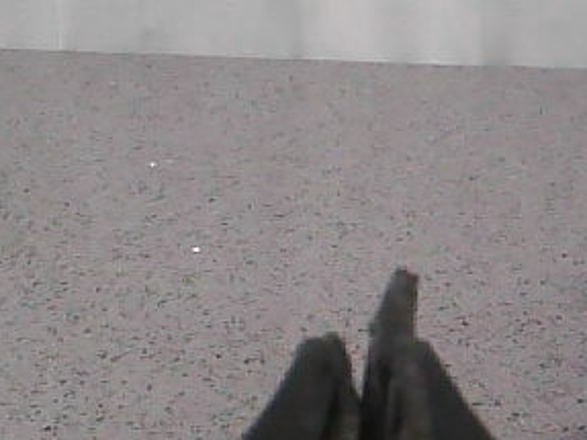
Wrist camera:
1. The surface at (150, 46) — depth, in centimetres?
I'd estimate 78.6 cm.
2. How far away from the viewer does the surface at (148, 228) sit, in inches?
Depth: 22.3 in.
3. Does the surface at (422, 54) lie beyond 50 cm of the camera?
yes
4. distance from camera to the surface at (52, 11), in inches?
Depth: 30.6 in.
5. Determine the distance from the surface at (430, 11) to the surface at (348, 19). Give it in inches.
About 2.5 in, straight-line.
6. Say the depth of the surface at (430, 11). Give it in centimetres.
Close to 76.4 cm.
